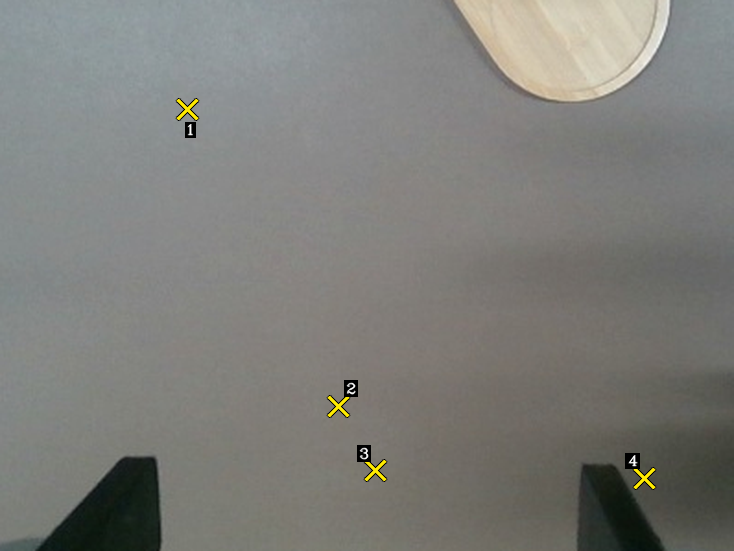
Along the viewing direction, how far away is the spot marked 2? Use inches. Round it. The depth is 24 inches.
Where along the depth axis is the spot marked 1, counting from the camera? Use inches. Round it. That's 21 inches.
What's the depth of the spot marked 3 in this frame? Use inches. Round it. Close to 24 inches.
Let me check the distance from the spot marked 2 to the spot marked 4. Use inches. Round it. roughly 11 inches
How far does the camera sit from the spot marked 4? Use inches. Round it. It's roughly 24 inches from the lens.
